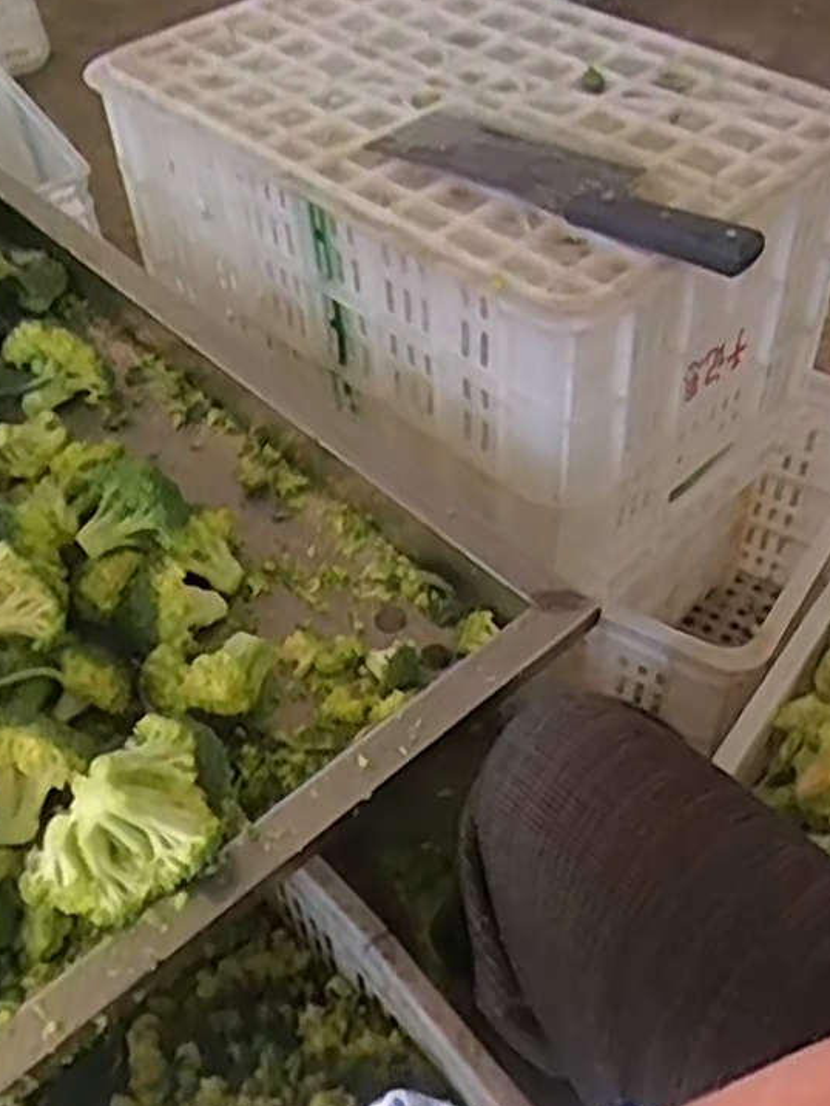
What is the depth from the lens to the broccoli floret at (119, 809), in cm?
48.7
